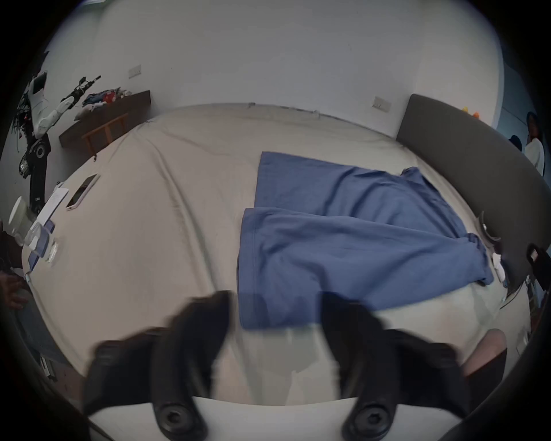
(1) For this image, determine the depth of point (293, 250).
Solution: 0.199 meters
(2) How far into the scene is point (388, 145), counting from the camera?
Solution: 0.773 meters
(3) Estimate depth: point (275, 148).
Solution: 0.427 meters
(4) For point (412, 240) and point (274, 263), which is farther from the camera?
Solution: point (412, 240)
